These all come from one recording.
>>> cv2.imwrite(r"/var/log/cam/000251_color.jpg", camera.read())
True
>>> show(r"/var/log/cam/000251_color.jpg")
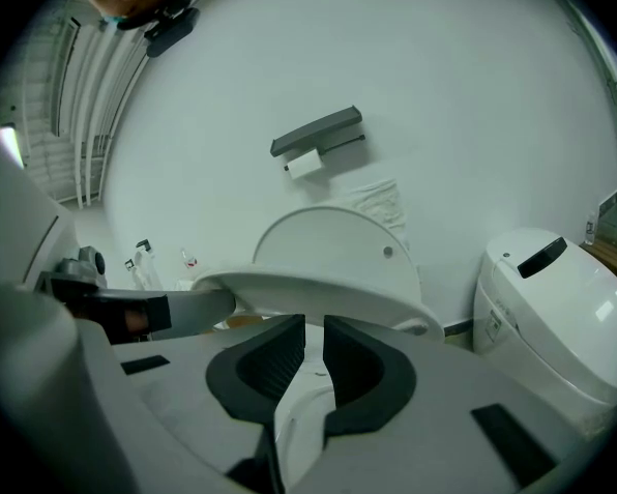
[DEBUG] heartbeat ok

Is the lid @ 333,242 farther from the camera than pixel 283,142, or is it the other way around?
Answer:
pixel 283,142
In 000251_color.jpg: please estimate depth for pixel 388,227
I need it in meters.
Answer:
0.252
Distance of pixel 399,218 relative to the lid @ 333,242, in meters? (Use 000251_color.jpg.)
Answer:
0.128
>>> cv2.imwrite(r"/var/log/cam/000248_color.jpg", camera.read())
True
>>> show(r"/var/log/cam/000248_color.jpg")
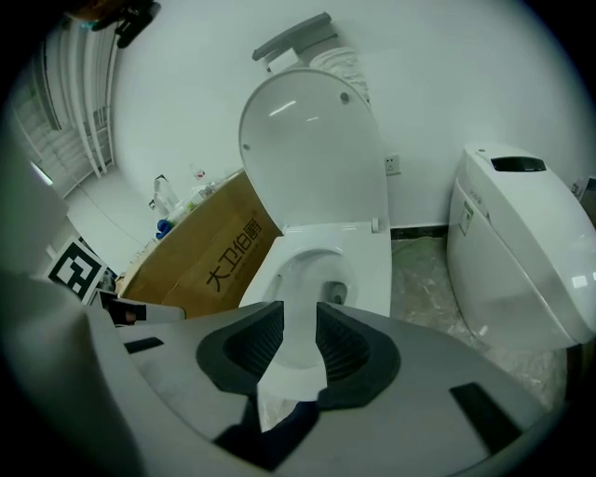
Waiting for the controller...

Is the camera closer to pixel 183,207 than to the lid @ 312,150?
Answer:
No
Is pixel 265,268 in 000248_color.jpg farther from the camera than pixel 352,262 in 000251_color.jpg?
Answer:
Yes
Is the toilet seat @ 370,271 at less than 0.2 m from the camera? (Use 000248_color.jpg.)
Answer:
No
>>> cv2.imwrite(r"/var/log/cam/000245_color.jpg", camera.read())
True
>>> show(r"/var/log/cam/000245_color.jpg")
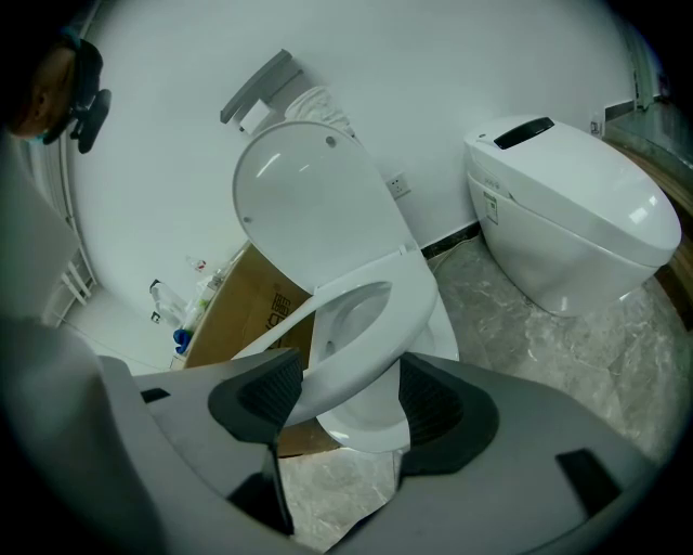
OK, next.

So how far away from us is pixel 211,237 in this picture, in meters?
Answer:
0.711
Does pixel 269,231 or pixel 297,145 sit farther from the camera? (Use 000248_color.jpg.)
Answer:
pixel 269,231
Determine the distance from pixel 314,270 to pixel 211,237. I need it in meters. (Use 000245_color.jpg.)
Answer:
0.698
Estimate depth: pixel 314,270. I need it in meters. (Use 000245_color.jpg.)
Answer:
0.463
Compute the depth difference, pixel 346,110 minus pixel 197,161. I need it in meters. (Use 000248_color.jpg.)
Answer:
-0.600
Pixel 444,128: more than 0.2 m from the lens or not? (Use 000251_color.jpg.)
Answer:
Yes
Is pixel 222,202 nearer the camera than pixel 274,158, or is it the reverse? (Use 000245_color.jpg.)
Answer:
pixel 274,158
